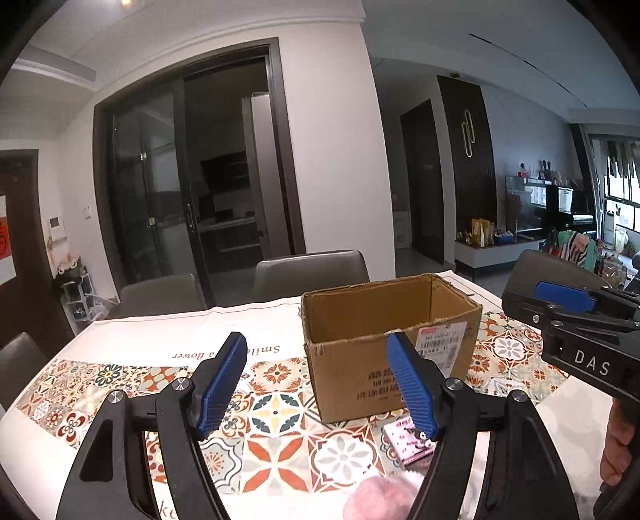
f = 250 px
Is the tiled-pattern cloth @ (276, 412) or the open cardboard box @ (355, 368) the nearer one?
1. the open cardboard box
2. the tiled-pattern cloth
1
Find the depth of pixel (336, 419).
1. 71.0 cm
2. 46.1 cm
3. 19.4 cm
4. 29.9 cm
4
For pixel (269, 184) and pixel (376, 396), whose distance to the camera is larger?
1. pixel (269, 184)
2. pixel (376, 396)
1
how far away is pixel (307, 441) from the camera in this shot
1. 8.3 cm
2. 50.6 cm
3. 27.7 cm
4. 15.2 cm
3
Figure out whether pixel (268, 65) or pixel (201, 397) is nearer the camera.
1. pixel (201, 397)
2. pixel (268, 65)
1
What depth does the camera see pixel (464, 409) at?
1. 1.4 cm
2. 2.9 cm
3. 6.0 cm
3
How far is the tiled-pattern cloth @ (276, 412) to the open cardboard box @ (355, 368)?
1. 3.4 cm
2. 16.7 cm
3. 5.8 cm
4. 9.8 cm
2
